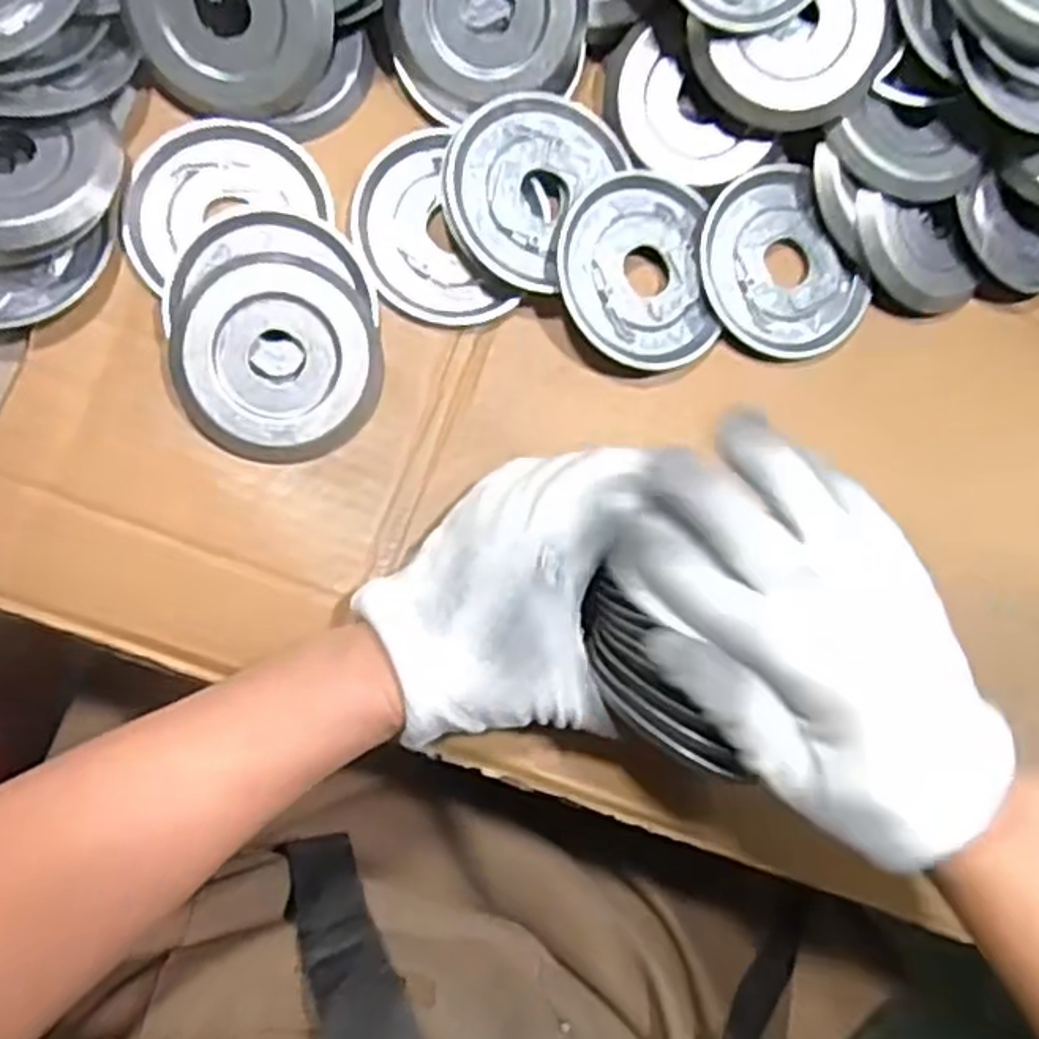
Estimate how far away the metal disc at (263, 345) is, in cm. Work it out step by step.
Edge pixels: (168, 358), (383, 358)
Actual size: about 9.1 cm
Size in pixels = 383 - 168 = 215 px
Focal length: about 910 px
Distance from the camera = focal length * actual size / size in pixels = 910 * 9.1 / 215 = 38.5 cm
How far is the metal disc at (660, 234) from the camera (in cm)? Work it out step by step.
Edge pixels: (637, 170), (638, 372)
Actual size: about 8.9 cm
Size in pixels = sqrt((638 - 637)^2 + (372 - 170)^2) = 202 px
Distance from the camera = focal length * actual size / size in pixels = 910 * 8.9 / 202 = 40.1 cm
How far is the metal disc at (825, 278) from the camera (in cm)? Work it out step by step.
Edge pixels: (734, 180), (823, 355)
Actual size: about 8.9 cm
Size in pixels = sqrt((823 - 734)^2 + (355 - 180)^2) = 196 px
Distance from the camera = focal length * actual size / size in pixels = 910 * 8.9 / 196 = 41.3 cm
